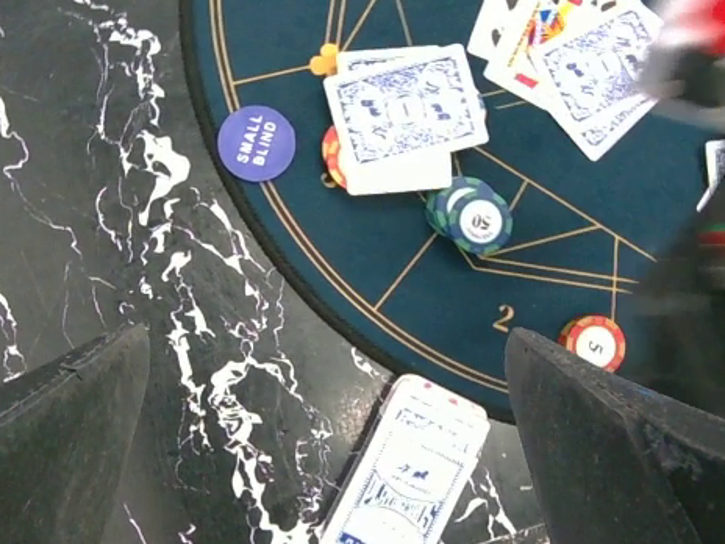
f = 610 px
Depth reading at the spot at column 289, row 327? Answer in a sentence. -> From the viewpoint of this photo, the spot at column 289, row 327 is 388 mm away.
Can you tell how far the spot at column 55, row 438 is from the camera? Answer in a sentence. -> Looking through the camera, the spot at column 55, row 438 is about 100 mm away.
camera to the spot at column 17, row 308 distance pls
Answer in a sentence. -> The spot at column 17, row 308 appears at a camera distance of 365 mm.
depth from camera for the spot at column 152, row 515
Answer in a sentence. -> From the lens, the spot at column 152, row 515 is about 375 mm away.
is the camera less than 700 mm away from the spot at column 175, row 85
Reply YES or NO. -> YES
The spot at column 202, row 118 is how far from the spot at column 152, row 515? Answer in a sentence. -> The actual distance between the spot at column 152, row 515 and the spot at column 202, row 118 is close to 250 mm.
